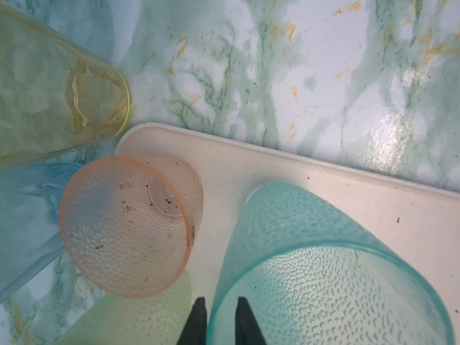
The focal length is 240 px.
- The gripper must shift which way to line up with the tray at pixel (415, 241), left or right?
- The lateral correction needed for the tray at pixel (415, 241) is to the right.
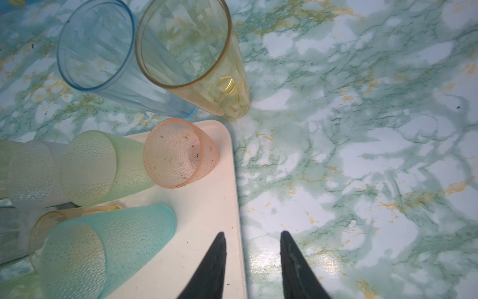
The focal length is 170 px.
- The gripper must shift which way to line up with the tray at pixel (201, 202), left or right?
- The lateral correction needed for the tray at pixel (201, 202) is to the left.
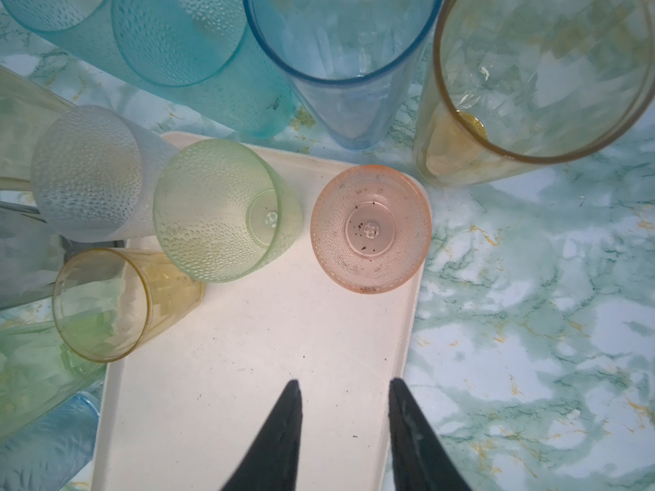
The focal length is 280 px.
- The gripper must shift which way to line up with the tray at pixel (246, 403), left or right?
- The lateral correction needed for the tray at pixel (246, 403) is to the left.
